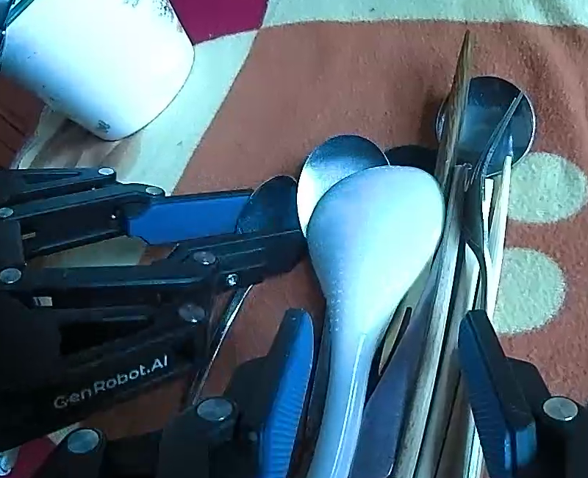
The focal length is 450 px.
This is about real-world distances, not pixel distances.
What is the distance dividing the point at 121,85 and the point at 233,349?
0.161 meters

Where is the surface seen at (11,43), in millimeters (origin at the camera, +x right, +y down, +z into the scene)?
(-148, -93, 182)

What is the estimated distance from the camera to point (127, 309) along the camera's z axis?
11.6 cm

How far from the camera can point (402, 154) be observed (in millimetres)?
182

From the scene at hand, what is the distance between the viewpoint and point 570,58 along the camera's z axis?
0.533 feet

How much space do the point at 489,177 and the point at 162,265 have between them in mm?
118

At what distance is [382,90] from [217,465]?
0.580 ft

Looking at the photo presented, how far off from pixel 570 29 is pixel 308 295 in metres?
0.168

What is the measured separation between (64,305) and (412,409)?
0.108 metres

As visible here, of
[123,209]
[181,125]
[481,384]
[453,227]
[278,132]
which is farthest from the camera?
[181,125]

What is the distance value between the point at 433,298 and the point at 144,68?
0.667 feet

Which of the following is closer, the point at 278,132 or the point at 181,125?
the point at 278,132

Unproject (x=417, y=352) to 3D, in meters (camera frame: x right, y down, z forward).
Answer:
(0.039, 0.037, 0.140)

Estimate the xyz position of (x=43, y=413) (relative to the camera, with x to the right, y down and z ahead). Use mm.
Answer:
(-59, 40, 88)

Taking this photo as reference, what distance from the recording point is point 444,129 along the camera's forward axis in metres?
0.161

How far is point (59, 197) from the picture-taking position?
15.7cm

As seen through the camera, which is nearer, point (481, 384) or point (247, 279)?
point (481, 384)

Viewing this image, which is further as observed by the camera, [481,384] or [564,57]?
[564,57]

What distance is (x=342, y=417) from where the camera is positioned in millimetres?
133

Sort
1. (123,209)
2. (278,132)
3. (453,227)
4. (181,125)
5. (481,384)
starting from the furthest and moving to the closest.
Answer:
(181,125), (278,132), (123,209), (453,227), (481,384)

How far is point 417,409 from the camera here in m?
0.132

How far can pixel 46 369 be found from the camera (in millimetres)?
89

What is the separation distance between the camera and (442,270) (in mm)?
143
